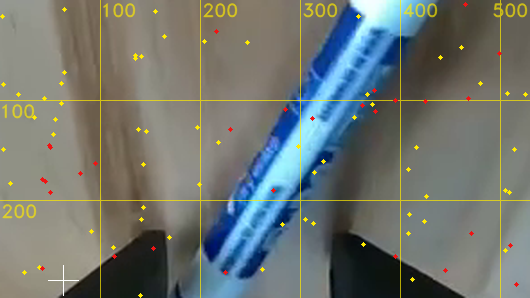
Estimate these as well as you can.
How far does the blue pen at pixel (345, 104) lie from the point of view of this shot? The distance from the camera to the blue pen at pixel (345, 104) is 3.4 inches.
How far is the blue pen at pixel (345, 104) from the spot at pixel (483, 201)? The real-world distance between the blue pen at pixel (345, 104) and the spot at pixel (483, 201) is approximately 1.6 inches.
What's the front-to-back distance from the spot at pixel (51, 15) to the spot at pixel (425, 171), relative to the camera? The spot at pixel (425, 171) sits deeper in the scene than the spot at pixel (51, 15), by 0.8 inches.
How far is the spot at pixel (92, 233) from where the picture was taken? The z-distance from the camera to the spot at pixel (92, 233) is 4.2 inches.
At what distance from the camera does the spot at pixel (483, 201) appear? The depth of the spot at pixel (483, 201) is 4.3 inches.
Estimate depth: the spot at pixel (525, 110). Measured from the camera, the spot at pixel (525, 110) is 3.9 inches away.
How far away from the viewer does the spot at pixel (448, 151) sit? The spot at pixel (448, 151) lies at roughly 4.1 inches from the camera.
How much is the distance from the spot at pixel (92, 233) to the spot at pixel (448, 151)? As the crow flies, the spot at pixel (92, 233) to the spot at pixel (448, 151) is 2.6 inches.
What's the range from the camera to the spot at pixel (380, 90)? The camera sees the spot at pixel (380, 90) at a depth of 3.8 inches.
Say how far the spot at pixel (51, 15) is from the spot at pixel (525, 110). From the spot at pixel (51, 15) to the spot at pixel (525, 110) it is 3.0 inches.
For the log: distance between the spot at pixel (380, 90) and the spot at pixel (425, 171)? The distance from the spot at pixel (380, 90) to the spot at pixel (425, 171) is 0.8 inches.
